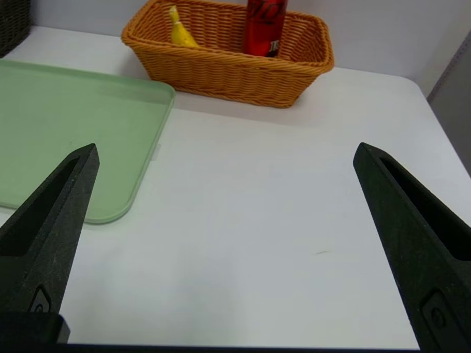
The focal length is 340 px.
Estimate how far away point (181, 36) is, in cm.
49.6
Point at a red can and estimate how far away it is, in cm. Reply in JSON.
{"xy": [256, 44], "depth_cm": 50.3}
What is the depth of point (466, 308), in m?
0.07
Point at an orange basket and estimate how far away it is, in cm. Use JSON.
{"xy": [212, 71], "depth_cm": 46.9}
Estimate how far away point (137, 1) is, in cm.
60.2
